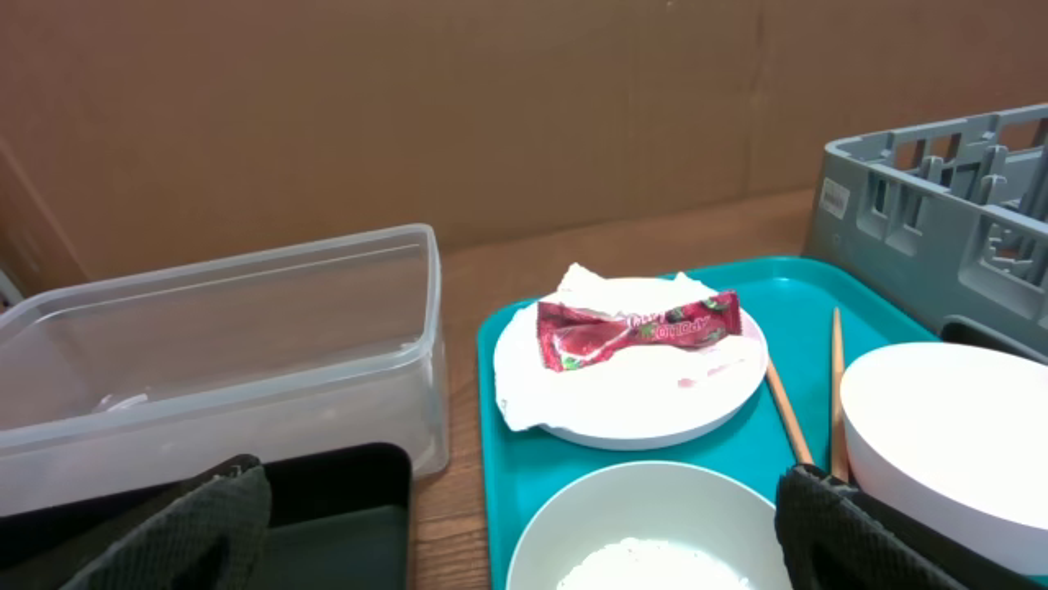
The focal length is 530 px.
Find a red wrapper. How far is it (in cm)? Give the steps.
Position in the image: (583, 335)
Opposite edges: (539, 337), (740, 326)
Span in pixels = sqrt((740 - 539)^2 + (337 - 326)^2) = 201 px
Actual span ≈ 13.4 cm
Depth = focal length * actual span / span in pixels = 530 * 13.4 / 201 = 35.3 cm
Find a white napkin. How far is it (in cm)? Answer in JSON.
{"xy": [642, 394], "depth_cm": 34.6}
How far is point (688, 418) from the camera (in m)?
0.315
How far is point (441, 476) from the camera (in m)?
0.325
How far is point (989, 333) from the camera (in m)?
0.322
